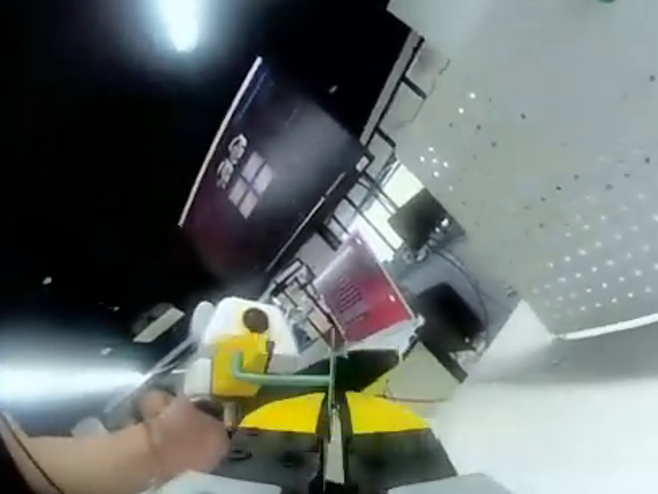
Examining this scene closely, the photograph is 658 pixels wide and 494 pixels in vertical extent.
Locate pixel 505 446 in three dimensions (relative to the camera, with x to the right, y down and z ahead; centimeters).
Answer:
(21.4, 24.5, 32.1)

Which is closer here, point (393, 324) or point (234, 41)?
point (393, 324)

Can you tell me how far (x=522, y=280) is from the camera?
15.91 inches

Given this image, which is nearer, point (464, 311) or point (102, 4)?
point (102, 4)

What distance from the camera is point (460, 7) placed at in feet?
6.843

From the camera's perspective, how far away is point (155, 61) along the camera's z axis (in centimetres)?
179.2

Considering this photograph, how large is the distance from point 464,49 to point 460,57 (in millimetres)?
10

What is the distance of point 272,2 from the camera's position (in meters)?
1.960

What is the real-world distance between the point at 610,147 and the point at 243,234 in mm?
786

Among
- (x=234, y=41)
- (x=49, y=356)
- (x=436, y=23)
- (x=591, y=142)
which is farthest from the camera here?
(x=49, y=356)

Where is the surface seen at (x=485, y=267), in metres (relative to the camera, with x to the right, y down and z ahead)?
(1.082, 0.152, 2.193)

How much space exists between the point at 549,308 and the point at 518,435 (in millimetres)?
175

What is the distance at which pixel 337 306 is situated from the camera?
94.6 centimetres

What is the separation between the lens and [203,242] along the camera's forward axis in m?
0.950

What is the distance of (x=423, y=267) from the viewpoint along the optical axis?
266.1 cm

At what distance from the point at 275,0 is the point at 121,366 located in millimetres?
5141

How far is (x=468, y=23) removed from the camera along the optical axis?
7.009 feet

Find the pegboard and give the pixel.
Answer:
(629,127)
